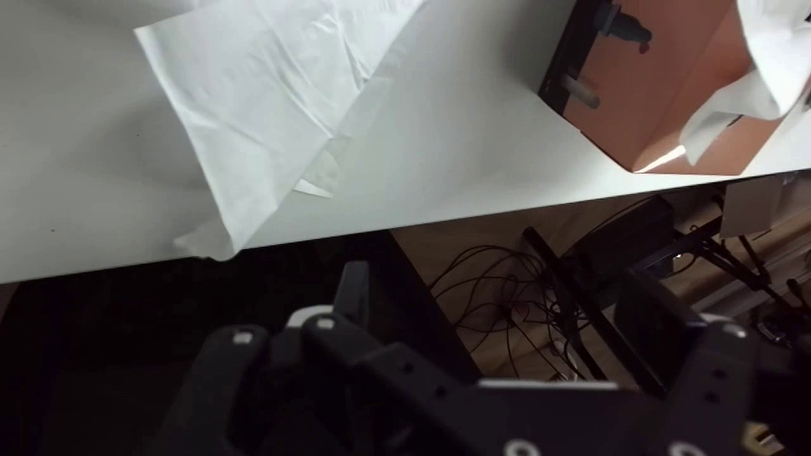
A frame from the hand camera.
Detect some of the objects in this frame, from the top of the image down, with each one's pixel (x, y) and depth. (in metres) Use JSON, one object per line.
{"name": "white tissue", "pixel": [777, 35], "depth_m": 0.265}
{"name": "white tissue", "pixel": [269, 97], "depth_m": 0.323}

